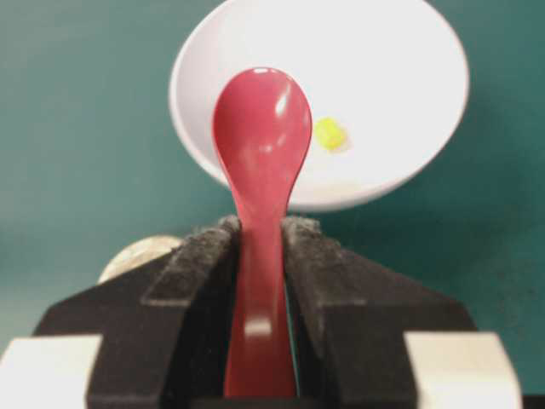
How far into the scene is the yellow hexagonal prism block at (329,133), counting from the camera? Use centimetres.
Approximately 32.9 cm
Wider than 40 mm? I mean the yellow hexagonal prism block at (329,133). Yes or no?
No
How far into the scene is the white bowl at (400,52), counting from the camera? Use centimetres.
Approximately 33.4 cm
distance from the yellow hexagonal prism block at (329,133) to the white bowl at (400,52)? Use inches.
Approximately 2.6 in
